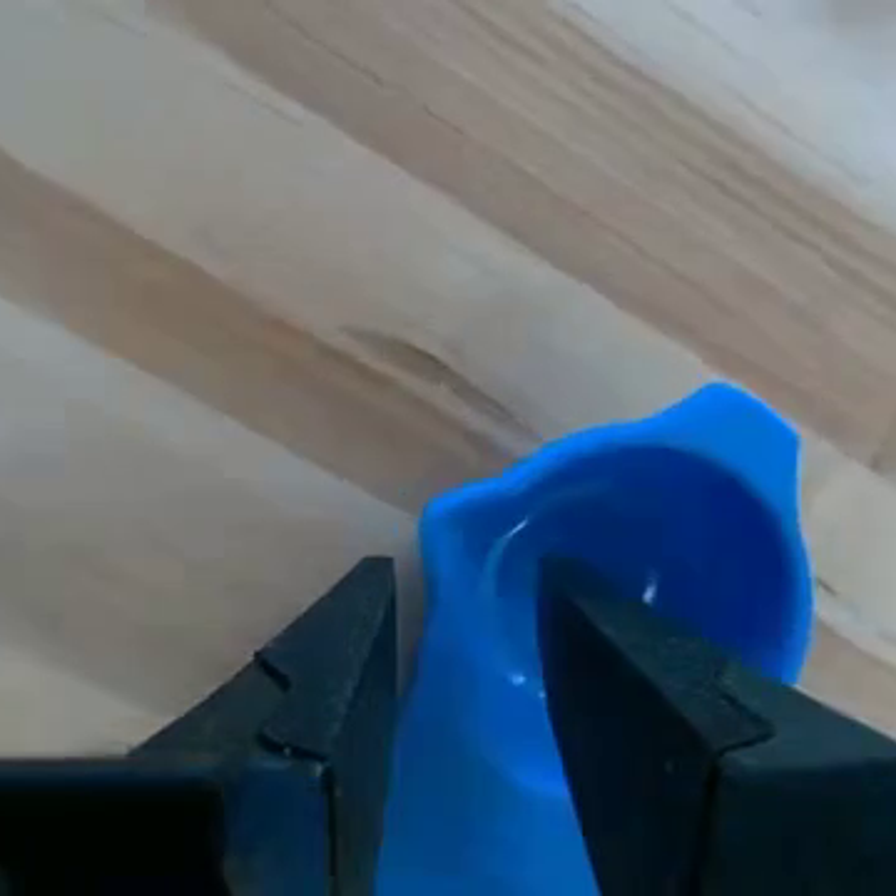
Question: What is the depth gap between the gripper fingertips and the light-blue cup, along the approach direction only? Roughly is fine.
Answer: ~12 mm

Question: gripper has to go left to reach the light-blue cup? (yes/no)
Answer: No

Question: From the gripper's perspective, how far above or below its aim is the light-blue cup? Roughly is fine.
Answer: Up: 8 mm

